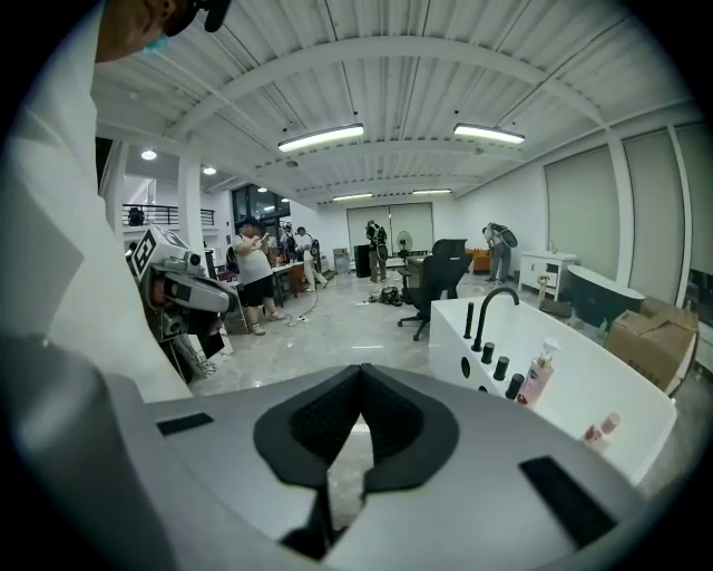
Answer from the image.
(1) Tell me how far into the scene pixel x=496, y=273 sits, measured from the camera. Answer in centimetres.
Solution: 333.0 cm
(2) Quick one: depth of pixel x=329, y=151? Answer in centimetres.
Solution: 245.7 cm
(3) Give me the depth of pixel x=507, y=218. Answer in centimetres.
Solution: 312.9 cm
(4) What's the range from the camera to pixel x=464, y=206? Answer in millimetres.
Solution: 4703 mm
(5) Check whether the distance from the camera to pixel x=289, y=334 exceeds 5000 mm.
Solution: no
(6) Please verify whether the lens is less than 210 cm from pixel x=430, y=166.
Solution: no
